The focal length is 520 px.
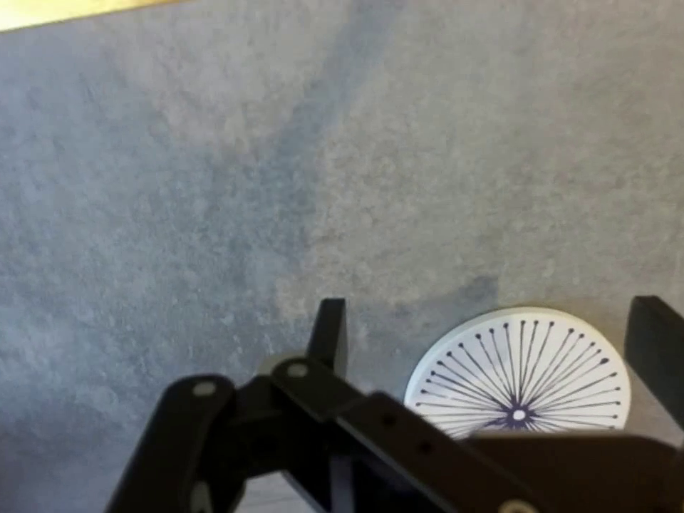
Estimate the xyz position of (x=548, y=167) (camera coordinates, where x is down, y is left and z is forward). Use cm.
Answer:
(-3.5, -8.0, 19.6)

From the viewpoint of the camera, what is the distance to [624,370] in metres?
0.220

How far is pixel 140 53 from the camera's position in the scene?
0.188 metres

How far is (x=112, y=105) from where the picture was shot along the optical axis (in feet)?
0.639

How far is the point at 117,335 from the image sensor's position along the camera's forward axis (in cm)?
23.1

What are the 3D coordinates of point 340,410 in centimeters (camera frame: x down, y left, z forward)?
(2.8, 0.0, 9.5)

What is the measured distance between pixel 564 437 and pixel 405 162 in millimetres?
126

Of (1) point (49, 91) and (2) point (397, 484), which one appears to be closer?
(2) point (397, 484)

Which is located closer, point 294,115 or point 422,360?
point 294,115

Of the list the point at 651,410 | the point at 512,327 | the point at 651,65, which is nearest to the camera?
the point at 651,65

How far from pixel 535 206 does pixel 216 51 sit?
0.131 metres

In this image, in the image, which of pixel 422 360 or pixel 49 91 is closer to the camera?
pixel 49 91

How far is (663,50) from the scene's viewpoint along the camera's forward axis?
17.9 centimetres

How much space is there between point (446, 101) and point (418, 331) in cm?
9.7

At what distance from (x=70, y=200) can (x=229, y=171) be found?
6.2 centimetres

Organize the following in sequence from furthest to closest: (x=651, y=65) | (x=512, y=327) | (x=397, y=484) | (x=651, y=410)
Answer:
1. (x=651, y=410)
2. (x=512, y=327)
3. (x=651, y=65)
4. (x=397, y=484)

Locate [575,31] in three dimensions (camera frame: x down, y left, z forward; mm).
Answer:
(-79, -82, 178)

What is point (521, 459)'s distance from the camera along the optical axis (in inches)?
3.46

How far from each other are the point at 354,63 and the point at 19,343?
0.597 feet

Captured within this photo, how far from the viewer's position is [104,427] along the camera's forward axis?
0.250m

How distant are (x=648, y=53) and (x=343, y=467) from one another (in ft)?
0.582

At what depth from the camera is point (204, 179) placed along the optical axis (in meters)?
0.204

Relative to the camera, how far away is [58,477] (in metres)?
0.261
